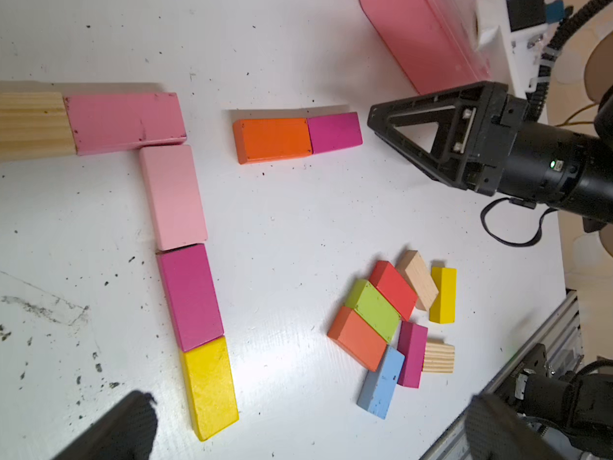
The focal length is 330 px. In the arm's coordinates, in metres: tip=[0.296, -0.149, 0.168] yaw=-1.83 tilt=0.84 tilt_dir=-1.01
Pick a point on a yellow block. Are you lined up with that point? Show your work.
Yellow block: at (205, 361)
Spot straight below the gripper: (178, 329)
Error right in the picture ≈ 0.018 m
Error up in the picture ≈ -0.022 m
Picture right, in the arm's axes = (cos(yaw), sin(yaw)) = (cos(-1.83), sin(-1.83)) = (-0.256, -0.967)
Picture up, in the arm's axes = (-sin(yaw), cos(yaw)) = (0.967, -0.256)
Move = error right · picture right + error up · picture up = 0.018 · (-0.256, -0.967) + (-0.022) · (0.967, -0.256) = (-0.026, -0.012) m
Goal = tip + move = (0.296, -0.149) + (-0.026, -0.012) = (0.270, -0.161) m
Distance to move = √((-0.026)² + (-0.012)²) = 0.029 m
Lined up (within 0.02 m)? 0.029 ≥ 0.02, so no
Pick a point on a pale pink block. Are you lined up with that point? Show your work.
Pale pink block: at (166, 162)
Spot straight below the gripper: (178, 329)
Error right in the picture ≈ -0.013 m
Error up in the picture ≈ 0.098 m
Picture right, in the arm's axes = (cos(yaw), sin(yaw)) = (cos(-1.83), sin(-1.83)) = (-0.256, -0.967)
Picture up, in the arm's axes = (-sin(yaw), cos(yaw)) = (0.967, -0.256)
Move = error right · picture right + error up · picture up = -0.013 · (-0.256, -0.967) + 0.098 · (0.967, -0.256) = (0.098, -0.013) m
Goal = tip + move = (0.296, -0.149) + (0.098, -0.013) = (0.394, -0.162) m
Distance to move = √(0.098² + (-0.013)²) = 0.099 m
Lined up (within 0.02 m)? 0.099 ≥ 0.02, so no
